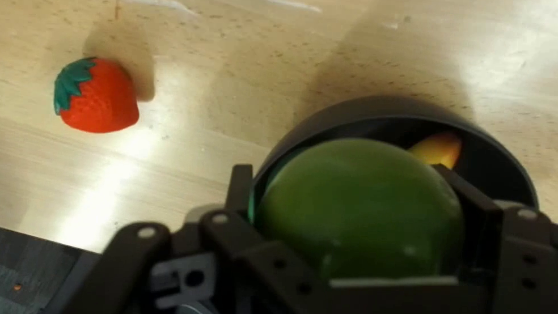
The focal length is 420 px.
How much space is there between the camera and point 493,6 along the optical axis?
0.224m

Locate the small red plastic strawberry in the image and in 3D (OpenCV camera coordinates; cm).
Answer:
(104, 99), at (-10.1, -3.3, 24.2)

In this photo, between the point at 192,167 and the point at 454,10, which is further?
the point at 192,167

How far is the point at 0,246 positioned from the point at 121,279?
2.012m

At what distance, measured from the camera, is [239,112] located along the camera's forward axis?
27.9cm

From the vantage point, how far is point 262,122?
0.923 ft

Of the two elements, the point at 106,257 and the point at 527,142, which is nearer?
the point at 106,257

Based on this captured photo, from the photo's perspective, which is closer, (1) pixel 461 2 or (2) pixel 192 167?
(1) pixel 461 2

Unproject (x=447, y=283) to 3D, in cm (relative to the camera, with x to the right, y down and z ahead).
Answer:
(3.8, 2.9, 9.3)

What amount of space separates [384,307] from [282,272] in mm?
22

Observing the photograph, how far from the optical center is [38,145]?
31.6 cm

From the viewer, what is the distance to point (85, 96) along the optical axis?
0.781 ft

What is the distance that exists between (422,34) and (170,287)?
0.198m

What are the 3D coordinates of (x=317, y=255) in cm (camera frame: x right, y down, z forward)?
(1.1, 2.8, 11.8)

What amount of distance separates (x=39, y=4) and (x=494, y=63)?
0.883 ft

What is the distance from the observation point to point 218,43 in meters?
0.253

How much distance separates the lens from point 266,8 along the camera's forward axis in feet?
0.784

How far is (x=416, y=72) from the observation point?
0.250 meters
